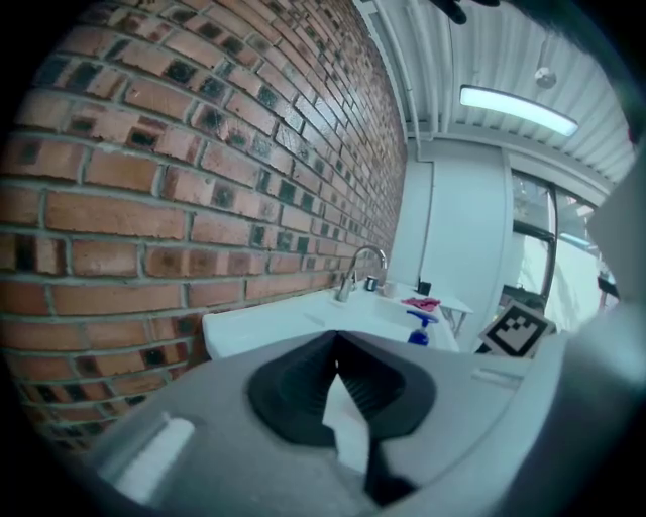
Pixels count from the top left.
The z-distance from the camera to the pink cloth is 770 mm.
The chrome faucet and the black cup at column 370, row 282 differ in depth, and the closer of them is the chrome faucet.
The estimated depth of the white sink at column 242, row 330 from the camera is 277 mm.
